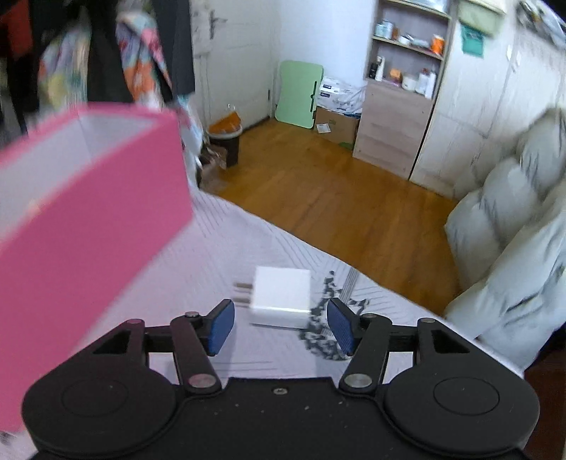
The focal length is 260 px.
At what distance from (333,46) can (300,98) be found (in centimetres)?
56.8

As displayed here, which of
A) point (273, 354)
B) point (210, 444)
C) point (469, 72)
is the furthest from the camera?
point (469, 72)

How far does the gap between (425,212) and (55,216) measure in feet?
5.644

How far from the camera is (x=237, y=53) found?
4.841 ft

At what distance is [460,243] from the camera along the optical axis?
67.0 centimetres

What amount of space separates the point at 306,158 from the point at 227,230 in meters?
1.660

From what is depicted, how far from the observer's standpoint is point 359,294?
206 mm

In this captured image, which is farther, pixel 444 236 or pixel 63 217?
pixel 444 236

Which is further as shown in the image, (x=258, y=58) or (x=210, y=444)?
(x=258, y=58)

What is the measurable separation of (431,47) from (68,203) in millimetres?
1914

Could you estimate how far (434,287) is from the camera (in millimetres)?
1098

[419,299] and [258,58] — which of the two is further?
[258,58]

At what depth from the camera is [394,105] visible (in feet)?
4.617

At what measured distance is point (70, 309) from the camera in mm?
139

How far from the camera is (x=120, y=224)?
163 millimetres

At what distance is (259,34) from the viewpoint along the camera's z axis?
5.034 feet

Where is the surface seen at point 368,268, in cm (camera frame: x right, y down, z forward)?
(41.1, 9.8, 115.9)

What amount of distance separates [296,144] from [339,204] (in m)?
0.724

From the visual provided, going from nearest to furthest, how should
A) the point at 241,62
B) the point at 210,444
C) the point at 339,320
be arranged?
the point at 210,444, the point at 339,320, the point at 241,62

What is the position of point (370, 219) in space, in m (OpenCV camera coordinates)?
(0.498, -0.151, 1.377)

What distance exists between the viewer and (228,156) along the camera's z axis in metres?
1.552

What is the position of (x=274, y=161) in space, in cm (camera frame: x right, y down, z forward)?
(-3.0, -57.8, 171.4)

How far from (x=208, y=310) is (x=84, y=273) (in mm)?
97
